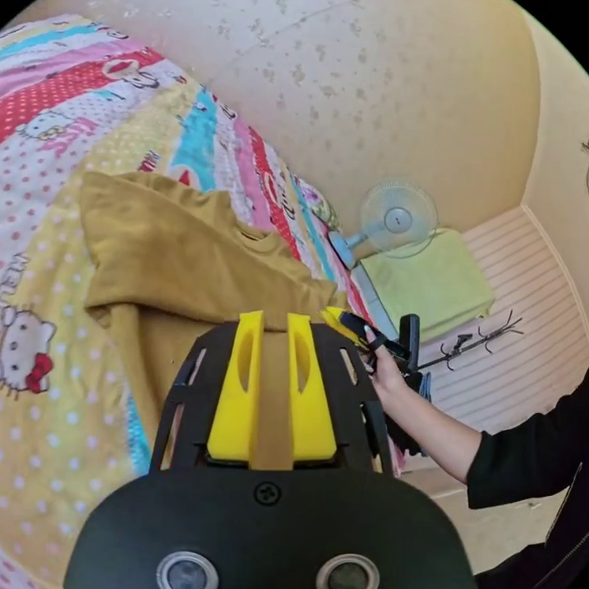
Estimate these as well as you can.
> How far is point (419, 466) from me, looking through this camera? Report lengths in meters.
Around 1.539 meters.
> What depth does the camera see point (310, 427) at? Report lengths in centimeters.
Around 6.5 centimeters.
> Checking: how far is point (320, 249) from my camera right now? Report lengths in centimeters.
Around 86.7 centimeters.
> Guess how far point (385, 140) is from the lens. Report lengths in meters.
Around 1.036 meters.
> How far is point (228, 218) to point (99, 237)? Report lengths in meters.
Around 0.194 meters.
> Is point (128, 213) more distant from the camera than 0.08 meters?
Yes.
